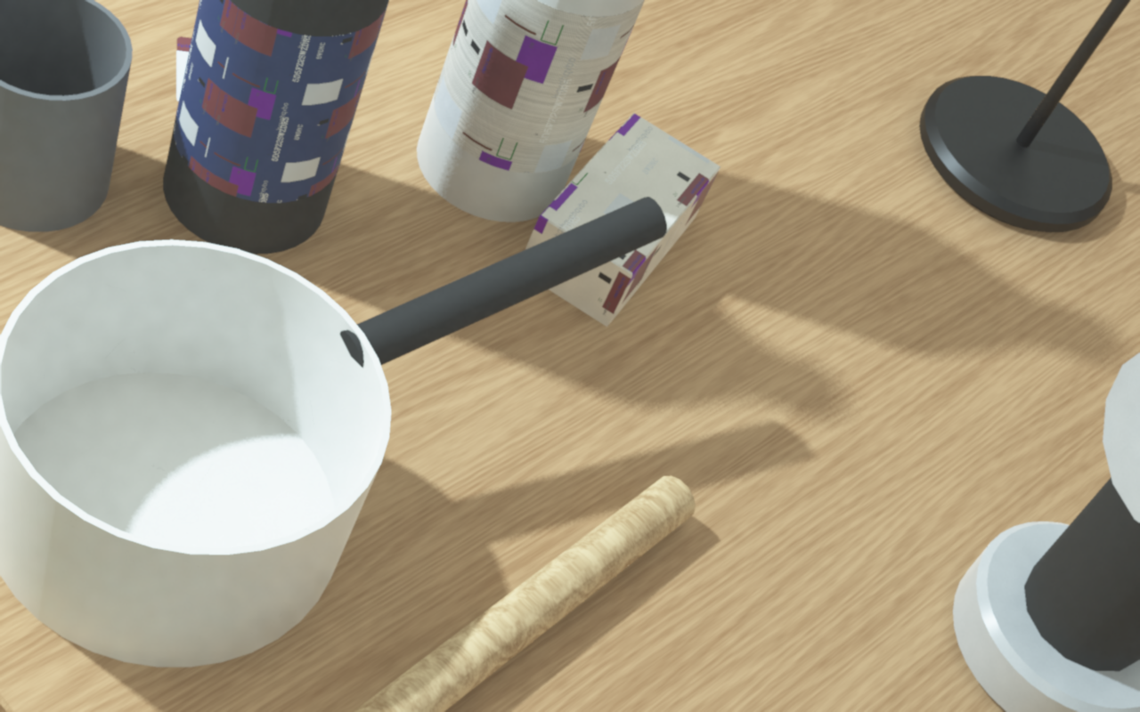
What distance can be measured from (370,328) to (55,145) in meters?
0.19

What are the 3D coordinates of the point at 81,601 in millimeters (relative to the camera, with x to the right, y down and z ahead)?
(-207, 104, 821)

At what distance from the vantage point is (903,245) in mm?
1182

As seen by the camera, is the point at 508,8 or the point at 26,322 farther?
the point at 508,8

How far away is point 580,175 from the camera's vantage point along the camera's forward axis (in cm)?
106.7

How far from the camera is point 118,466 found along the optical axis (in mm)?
907

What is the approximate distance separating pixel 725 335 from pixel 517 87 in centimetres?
18.7

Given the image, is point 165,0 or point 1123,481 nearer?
point 1123,481

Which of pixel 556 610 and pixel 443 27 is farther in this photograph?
pixel 443 27

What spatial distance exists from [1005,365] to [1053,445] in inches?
2.31

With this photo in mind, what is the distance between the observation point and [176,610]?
0.82 m

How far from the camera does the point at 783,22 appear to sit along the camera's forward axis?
128.8 centimetres

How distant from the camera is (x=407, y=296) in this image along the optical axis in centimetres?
103.4

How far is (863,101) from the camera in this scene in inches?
49.62

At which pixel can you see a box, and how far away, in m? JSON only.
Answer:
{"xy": [619, 184], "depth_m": 1.072}

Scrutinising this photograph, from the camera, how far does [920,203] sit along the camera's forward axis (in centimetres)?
121.2

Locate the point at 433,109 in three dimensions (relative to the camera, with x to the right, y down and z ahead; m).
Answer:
(-0.076, -0.137, 1.076)

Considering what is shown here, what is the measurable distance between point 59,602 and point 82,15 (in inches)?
12.33
